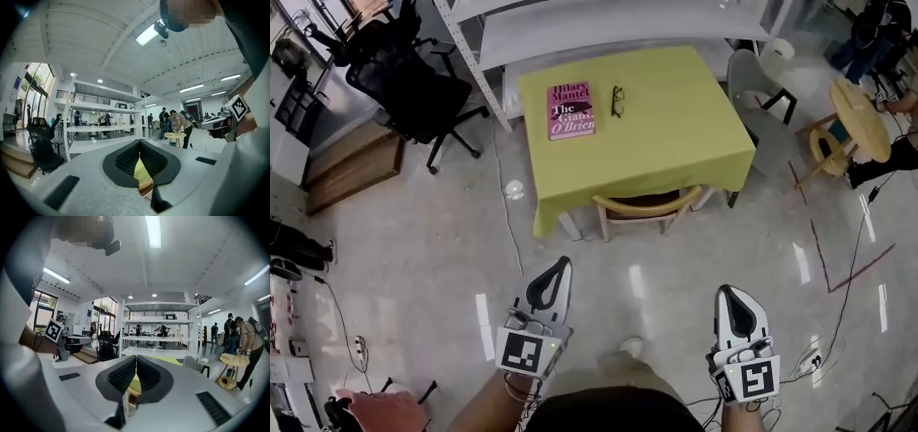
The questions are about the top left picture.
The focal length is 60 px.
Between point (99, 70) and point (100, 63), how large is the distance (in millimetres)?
219

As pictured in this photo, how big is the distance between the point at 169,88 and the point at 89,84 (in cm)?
376.0

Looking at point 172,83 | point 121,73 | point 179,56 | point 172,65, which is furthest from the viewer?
point 172,83

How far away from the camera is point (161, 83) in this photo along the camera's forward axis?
2.902 m

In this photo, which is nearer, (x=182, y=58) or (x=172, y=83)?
(x=182, y=58)

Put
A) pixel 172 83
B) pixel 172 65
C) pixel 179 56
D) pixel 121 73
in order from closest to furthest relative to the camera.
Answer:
1. pixel 179 56
2. pixel 172 65
3. pixel 121 73
4. pixel 172 83

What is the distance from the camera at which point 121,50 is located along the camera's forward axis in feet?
4.272

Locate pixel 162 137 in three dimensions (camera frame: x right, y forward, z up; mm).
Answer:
(1366, 3106, -1548)

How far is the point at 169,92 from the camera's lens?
3853 millimetres

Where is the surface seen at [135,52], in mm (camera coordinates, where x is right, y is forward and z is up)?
(-35, 1380, 1480)

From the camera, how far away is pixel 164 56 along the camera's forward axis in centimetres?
146.9

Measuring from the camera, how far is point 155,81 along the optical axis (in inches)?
97.36

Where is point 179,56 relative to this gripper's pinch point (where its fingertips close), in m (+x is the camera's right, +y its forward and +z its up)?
(1.227, 1.229, 1.579)

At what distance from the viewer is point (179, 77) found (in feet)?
7.726

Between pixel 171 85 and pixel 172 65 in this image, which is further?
pixel 171 85

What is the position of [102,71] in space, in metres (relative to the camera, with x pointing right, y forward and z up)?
(-1.077, 1.712, 1.175)

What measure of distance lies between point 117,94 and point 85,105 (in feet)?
2.794

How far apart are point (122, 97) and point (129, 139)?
1.242 metres

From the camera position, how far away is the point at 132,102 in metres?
2.381

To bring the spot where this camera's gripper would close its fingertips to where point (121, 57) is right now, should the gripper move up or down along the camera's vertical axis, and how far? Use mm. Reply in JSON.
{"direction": "up", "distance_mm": 1499}

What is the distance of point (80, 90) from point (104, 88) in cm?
67.8

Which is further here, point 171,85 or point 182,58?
point 171,85

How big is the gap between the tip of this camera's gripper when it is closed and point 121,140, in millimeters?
1720

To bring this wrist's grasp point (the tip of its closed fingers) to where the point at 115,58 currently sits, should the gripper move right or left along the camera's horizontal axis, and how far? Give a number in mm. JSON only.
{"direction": "left", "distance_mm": 622}

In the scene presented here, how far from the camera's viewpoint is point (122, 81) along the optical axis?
2.323m

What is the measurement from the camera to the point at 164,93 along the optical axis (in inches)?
158.21

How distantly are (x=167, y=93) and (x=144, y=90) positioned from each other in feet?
6.643
